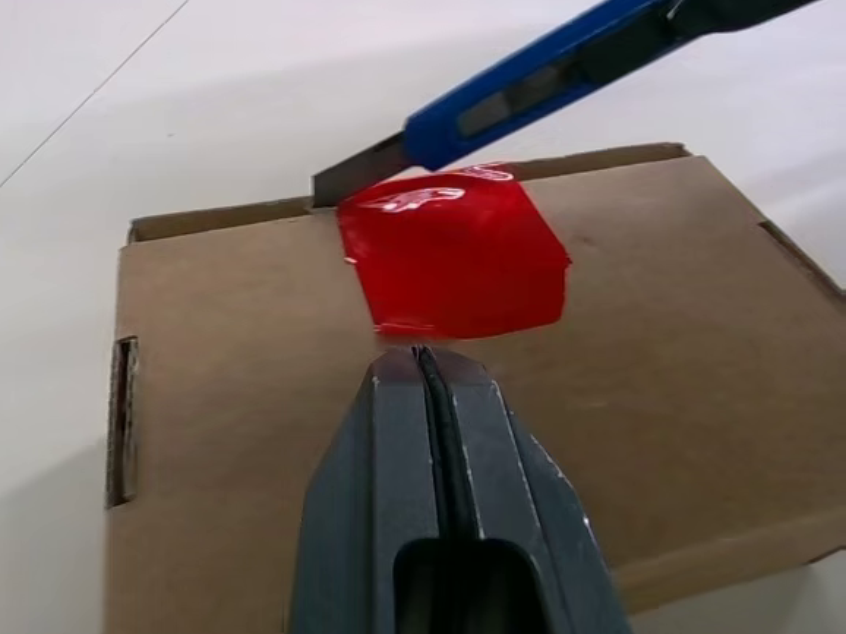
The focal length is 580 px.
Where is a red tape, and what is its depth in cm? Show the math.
Location: (454, 254)
Opposite edges: (358, 273), (555, 238)
Size in pixels = sqrt((555 - 358)^2 + (273 - 238)^2) = 200 px
Actual size: about 4.5 cm
Depth = focal length * actual size / size in pixels = 580 * 4.5 / 200 = 13.1 cm
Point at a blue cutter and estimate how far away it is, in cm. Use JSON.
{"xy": [659, 13], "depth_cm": 11.4}
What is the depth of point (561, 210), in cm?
13.7
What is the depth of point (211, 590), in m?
0.082
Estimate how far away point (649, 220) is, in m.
0.135
